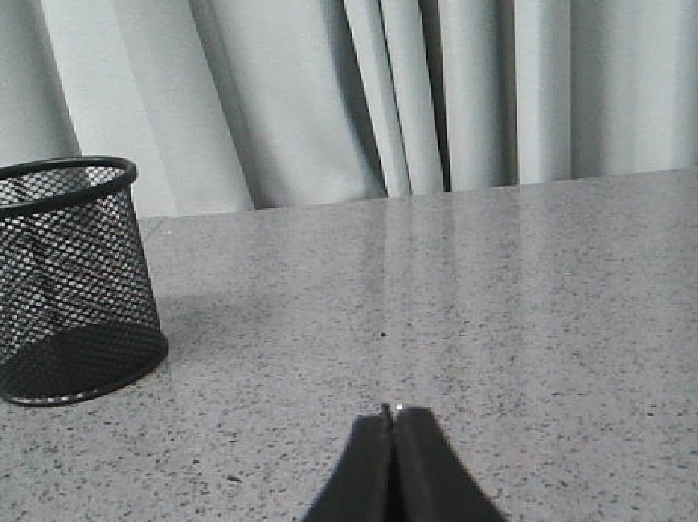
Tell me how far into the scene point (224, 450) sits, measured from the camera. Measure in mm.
Maybe 301 mm.
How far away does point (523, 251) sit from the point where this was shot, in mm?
476 mm from the camera.
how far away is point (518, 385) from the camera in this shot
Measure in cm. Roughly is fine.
32 cm or so.
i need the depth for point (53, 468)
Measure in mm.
302 mm from the camera.
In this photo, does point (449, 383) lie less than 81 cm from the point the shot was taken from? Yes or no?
Yes.
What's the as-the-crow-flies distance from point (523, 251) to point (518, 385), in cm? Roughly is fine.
About 17 cm.
